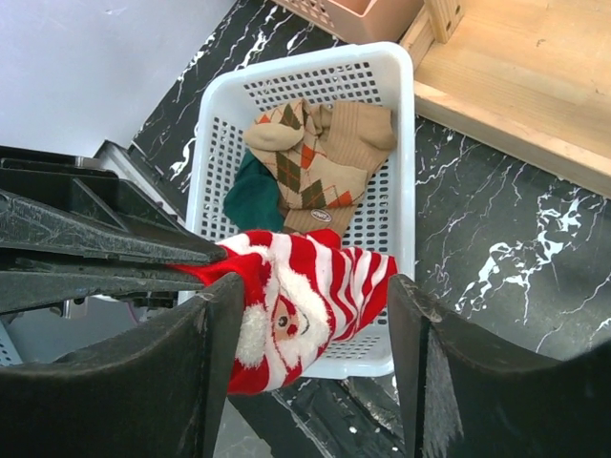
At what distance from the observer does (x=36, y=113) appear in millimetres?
625

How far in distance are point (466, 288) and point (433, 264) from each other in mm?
45

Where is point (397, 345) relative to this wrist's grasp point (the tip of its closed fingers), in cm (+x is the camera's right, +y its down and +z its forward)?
(2.4, 1.5, -3.0)

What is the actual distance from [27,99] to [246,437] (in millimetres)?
551

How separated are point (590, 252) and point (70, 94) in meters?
0.725

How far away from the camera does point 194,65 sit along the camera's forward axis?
0.699 metres

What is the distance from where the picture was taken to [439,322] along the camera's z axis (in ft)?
0.298

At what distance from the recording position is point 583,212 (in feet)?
1.379

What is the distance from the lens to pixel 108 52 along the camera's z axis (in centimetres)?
64.1

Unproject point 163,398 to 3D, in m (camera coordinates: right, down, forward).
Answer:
(-0.026, 0.031, 0.078)

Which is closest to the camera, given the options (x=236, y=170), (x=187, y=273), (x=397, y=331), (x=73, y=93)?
(x=397, y=331)

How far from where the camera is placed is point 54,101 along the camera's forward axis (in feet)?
2.074

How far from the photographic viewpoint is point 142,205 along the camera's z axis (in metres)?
0.194

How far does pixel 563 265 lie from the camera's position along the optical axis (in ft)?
1.369

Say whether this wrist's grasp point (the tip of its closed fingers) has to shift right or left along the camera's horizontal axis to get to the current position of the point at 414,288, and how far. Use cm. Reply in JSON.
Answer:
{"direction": "right", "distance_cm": 2.9}

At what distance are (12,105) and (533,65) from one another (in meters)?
0.686

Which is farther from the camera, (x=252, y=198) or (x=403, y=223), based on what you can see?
(x=252, y=198)

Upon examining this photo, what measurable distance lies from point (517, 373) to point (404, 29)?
580mm

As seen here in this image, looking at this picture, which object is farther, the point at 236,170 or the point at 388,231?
the point at 236,170

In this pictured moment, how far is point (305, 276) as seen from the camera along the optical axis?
0.184 metres

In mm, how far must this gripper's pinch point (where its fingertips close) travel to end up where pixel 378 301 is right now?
90

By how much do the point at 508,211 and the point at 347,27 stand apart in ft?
1.015

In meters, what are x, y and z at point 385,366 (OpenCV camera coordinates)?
(0.072, 0.123, 0.364)

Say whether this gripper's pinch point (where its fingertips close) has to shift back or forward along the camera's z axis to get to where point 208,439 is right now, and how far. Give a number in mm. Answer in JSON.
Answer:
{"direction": "back", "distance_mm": 44}

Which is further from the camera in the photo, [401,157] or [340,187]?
[340,187]

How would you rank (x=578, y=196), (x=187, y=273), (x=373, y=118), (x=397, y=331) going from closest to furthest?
(x=397, y=331)
(x=187, y=273)
(x=578, y=196)
(x=373, y=118)

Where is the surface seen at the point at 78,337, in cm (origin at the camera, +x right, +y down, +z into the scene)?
(-35.6, 17.1, 67.3)
